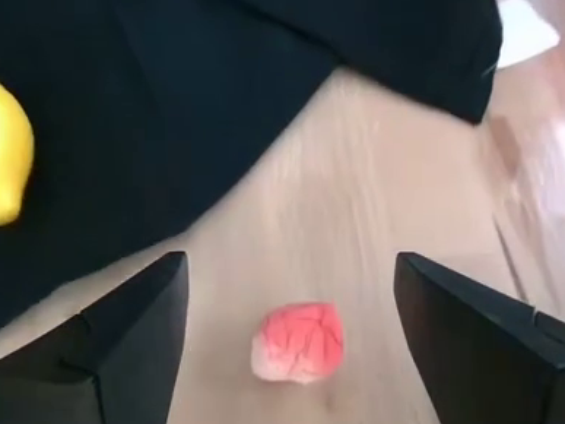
pixel (427, 209) depth ... 19.5 centimeters.
depth to pixel (177, 214) ... 17.3 centimeters.
lens-to-pixel (318, 98) distance ... 21.0 centimeters.
pixel (34, 250) depth value ... 15.8 centimeters.
which farther pixel (483, 300) vs pixel (69, 252) ... Pixel (69, 252).
pixel (155, 379) camera distance ... 7.9 centimeters.
